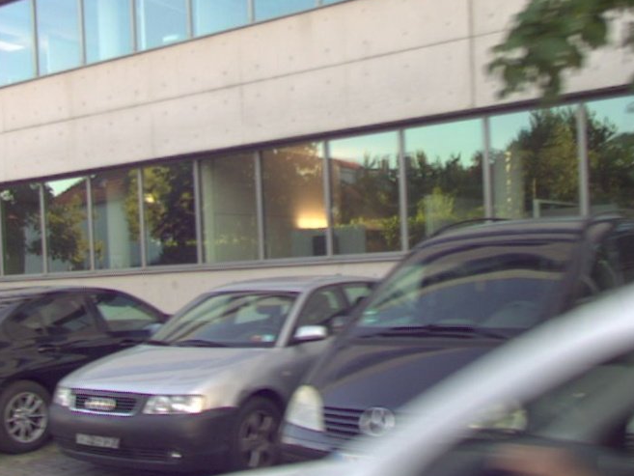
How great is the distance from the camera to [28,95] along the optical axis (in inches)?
678

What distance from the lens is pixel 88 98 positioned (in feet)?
53.9

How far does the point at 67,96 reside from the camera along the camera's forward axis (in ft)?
55.0

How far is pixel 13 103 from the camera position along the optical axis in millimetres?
17422
